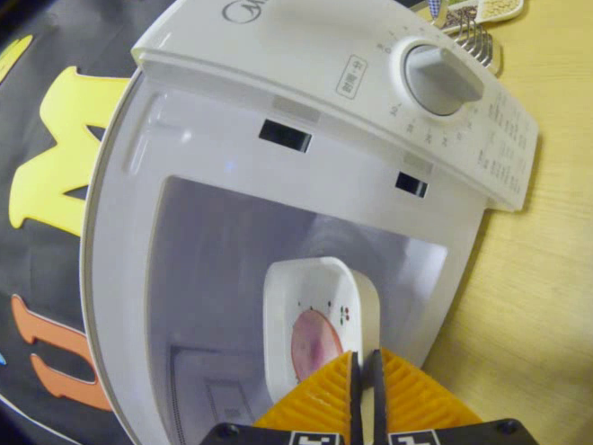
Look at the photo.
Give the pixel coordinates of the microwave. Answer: x=317, y=45
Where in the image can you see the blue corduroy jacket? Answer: The camera can't see the blue corduroy jacket from here.
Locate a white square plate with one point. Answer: x=317, y=292
